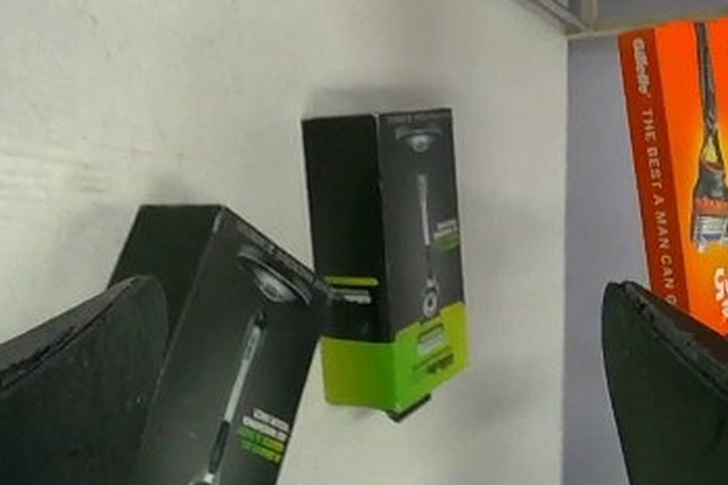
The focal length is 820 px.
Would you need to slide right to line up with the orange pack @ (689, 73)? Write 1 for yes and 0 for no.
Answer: 1
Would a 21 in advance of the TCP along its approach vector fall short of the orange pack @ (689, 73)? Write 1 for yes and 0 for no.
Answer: 0
